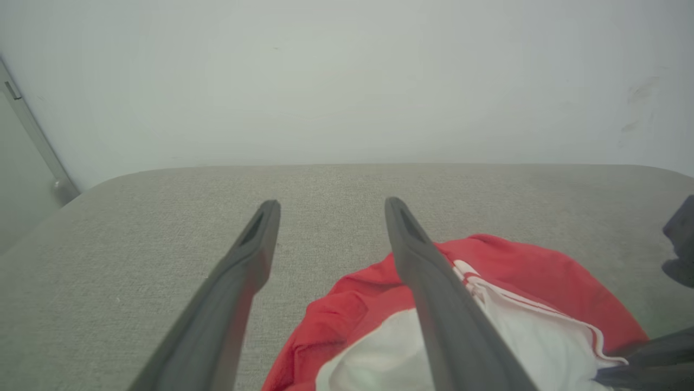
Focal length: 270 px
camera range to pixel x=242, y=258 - 0.074 m
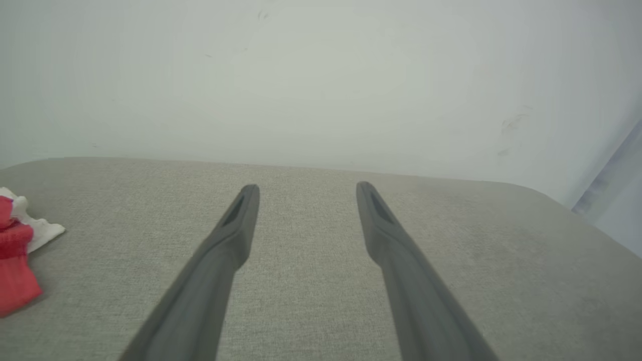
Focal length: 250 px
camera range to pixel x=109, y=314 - 0.188 m
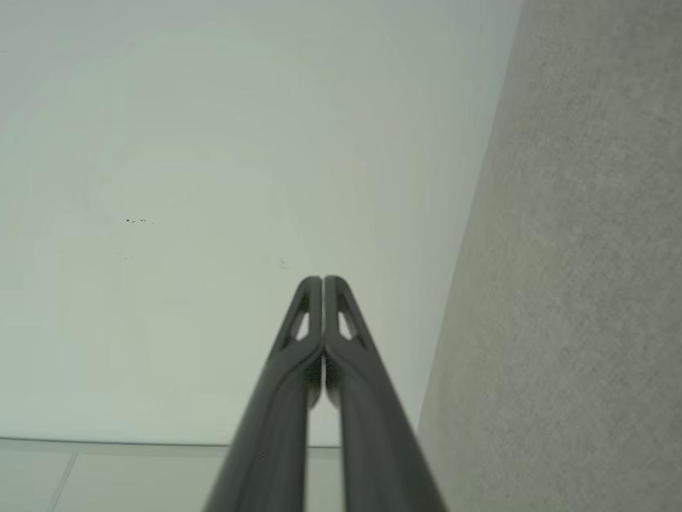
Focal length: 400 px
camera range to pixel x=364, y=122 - 0.578 m
